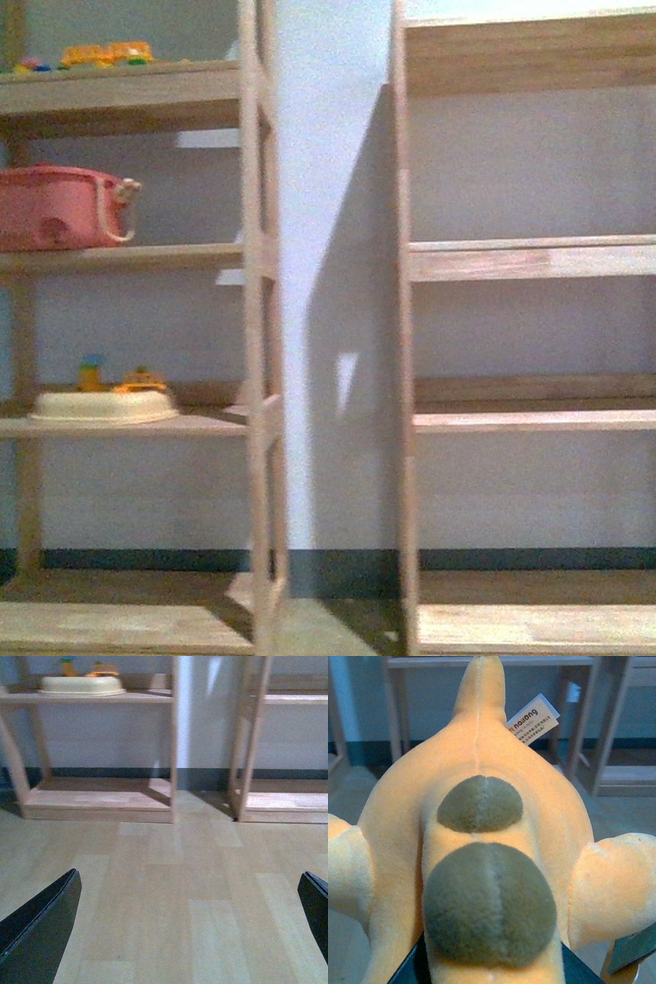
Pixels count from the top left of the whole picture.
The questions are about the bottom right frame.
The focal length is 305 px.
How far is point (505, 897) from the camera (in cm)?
5.8
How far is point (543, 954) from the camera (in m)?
0.061
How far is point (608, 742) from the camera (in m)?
1.105
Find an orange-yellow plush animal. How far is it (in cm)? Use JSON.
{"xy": [479, 747], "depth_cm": 12.0}
